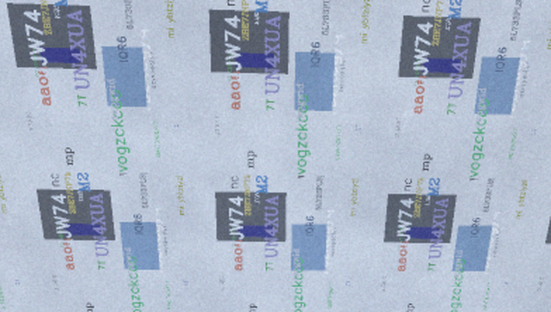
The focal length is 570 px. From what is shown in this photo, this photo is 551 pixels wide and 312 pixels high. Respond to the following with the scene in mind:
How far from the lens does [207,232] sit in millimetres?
241

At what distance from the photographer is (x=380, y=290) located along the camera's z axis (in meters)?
0.25

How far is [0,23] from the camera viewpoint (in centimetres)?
21.6

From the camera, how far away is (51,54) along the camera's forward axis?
0.22 meters

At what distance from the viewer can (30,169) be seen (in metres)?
0.23

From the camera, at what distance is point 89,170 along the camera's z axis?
0.23m

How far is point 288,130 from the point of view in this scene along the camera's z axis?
22.6 cm

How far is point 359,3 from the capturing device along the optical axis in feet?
0.69
